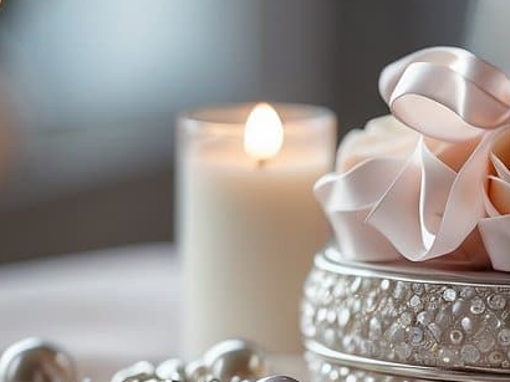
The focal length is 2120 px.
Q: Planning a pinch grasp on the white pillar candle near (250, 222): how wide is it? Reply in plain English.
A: To grasp the white pillar candle near (250, 222), the gripper must open about 49mm.
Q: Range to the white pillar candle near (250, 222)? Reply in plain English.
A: Along the camera's viewing axis, the white pillar candle near (250, 222) is 671mm out.
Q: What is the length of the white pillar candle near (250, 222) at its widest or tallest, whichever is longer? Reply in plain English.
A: The object referred to as the white pillar candle near (250, 222) is roughly 74mm long.
